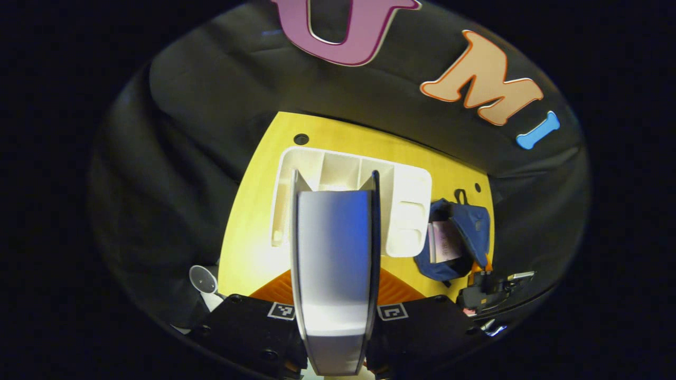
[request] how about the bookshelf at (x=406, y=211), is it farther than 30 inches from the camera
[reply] No
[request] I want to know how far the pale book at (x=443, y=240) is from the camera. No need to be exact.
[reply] I'd estimate 19 inches.
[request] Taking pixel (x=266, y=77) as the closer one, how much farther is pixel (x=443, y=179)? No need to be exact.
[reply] 11 inches, approximately.
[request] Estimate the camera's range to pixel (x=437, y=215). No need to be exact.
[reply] Depth: 20 inches.
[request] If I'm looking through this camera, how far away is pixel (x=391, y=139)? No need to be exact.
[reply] I'd estimate 25 inches.
